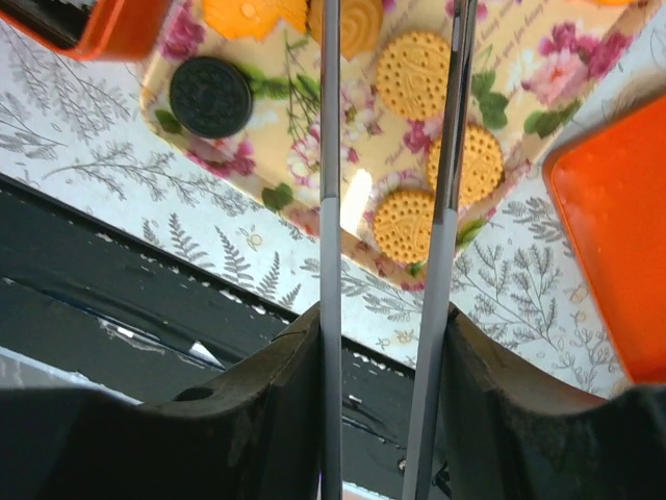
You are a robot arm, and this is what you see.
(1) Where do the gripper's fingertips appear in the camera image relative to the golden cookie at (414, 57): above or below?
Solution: Below
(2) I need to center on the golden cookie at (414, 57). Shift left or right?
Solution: Right
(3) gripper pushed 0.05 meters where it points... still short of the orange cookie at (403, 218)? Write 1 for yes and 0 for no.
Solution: 1
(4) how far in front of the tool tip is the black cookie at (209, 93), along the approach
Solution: 0.153 meters
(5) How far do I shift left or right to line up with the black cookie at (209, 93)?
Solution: Left by 0.101 meters
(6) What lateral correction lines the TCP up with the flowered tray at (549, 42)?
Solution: Right by 0.095 meters
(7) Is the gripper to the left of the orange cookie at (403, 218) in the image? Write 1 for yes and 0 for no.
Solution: 1
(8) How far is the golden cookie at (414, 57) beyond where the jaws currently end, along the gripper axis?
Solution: 0.167 meters
